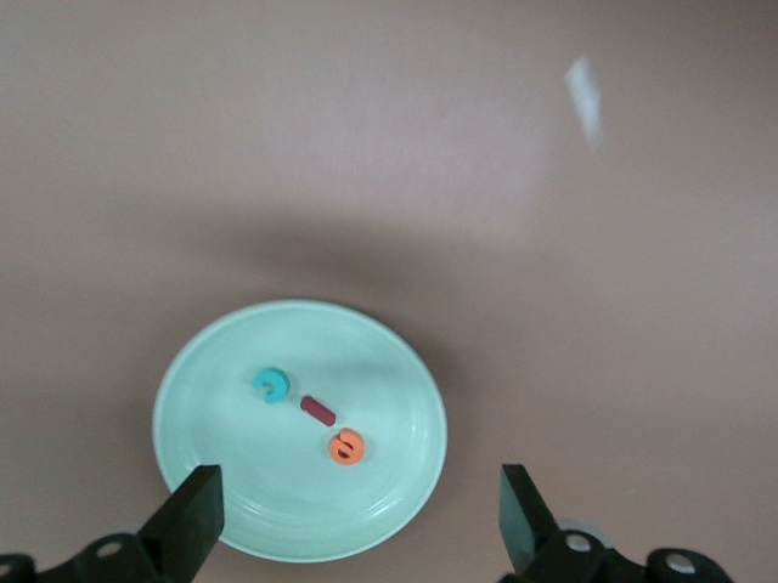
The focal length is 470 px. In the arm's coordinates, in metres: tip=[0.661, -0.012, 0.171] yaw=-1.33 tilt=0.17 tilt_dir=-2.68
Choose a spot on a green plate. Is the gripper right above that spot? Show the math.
Green plate: at (286, 498)
Spot straight below the gripper: (368, 331)
Gap right in the picture ≈ -0.067 m
Gap up in the picture ≈ -0.135 m
Picture right, in the arm's axes = (cos(yaw), sin(yaw)) = (cos(-1.33), sin(-1.33)) = (0.238, -0.971)
Picture up, in the arm's axes = (-sin(yaw), cos(yaw)) = (0.971, 0.238)
Move = gap right × picture right + gap up × picture up = -0.067 × (0.238, -0.971) + (-0.135) × (0.971, 0.238) = (-0.147, 0.033) m
Target = tip + move = (0.661, -0.012) + (-0.147, 0.033) = (0.514, 0.021) m
Length of the move = √((-0.147)² + 0.033²) = 0.151 m
Lined up (within 0.02 m)? 0.151 ≥ 0.02, so no
